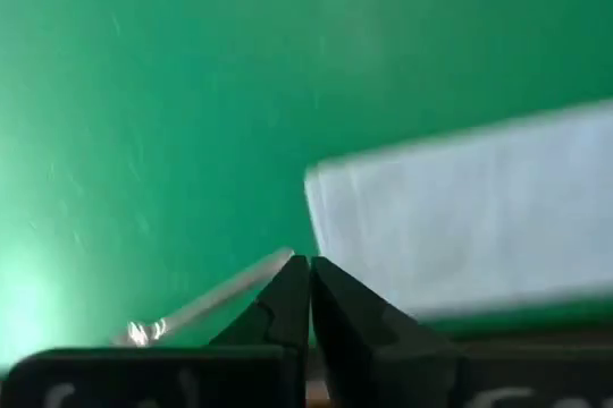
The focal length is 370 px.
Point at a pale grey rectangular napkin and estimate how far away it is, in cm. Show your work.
Pixel: (478, 221)
Endpoints: (467, 131), (502, 307)
Apparent span = sqrt((502 - 467)^2 + (307 - 131)^2) = 179 px
Actual span ≈ 14.4 cm
Depth = focal length * actual span / apparent span = 370 * 14.4 / 179 = 29.8 cm
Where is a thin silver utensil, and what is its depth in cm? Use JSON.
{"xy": [212, 300], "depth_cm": 32.3}
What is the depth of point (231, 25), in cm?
26.5
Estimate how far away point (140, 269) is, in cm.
32.3
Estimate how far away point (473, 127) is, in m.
0.27
